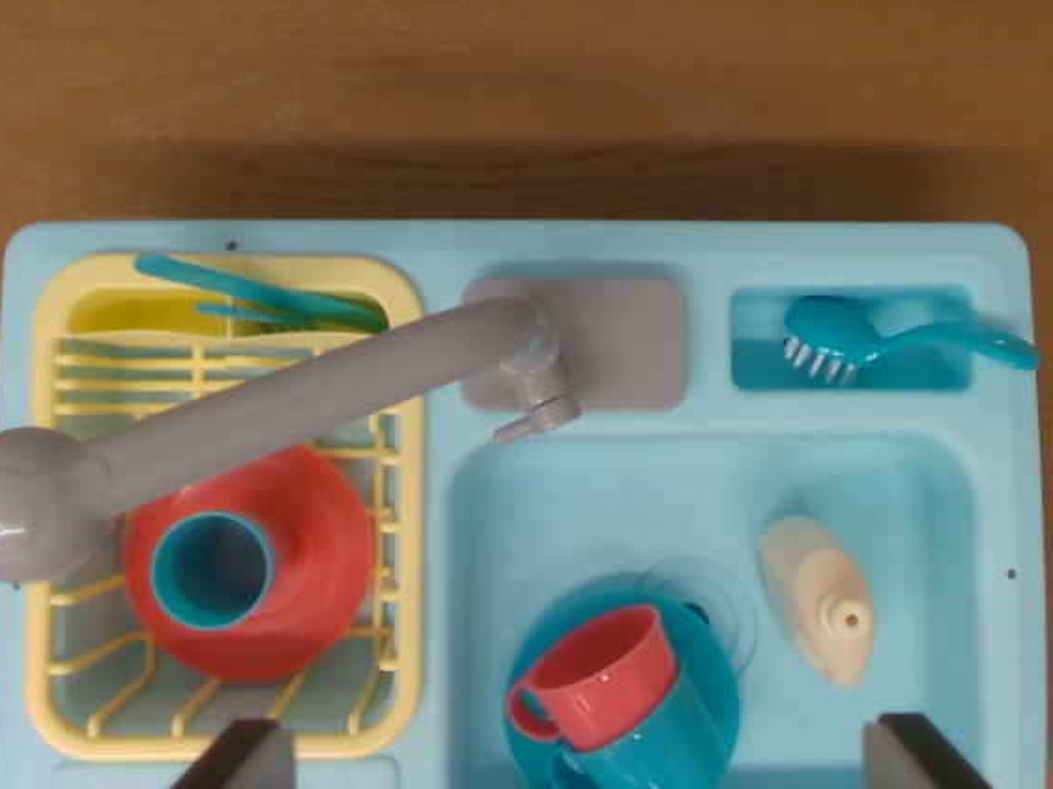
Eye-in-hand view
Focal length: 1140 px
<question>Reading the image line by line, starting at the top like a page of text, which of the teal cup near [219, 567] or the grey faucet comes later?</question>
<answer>the teal cup</answer>
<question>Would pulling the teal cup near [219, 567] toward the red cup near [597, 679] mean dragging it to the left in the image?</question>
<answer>no</answer>
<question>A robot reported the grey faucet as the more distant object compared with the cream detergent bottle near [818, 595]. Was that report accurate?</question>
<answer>no</answer>
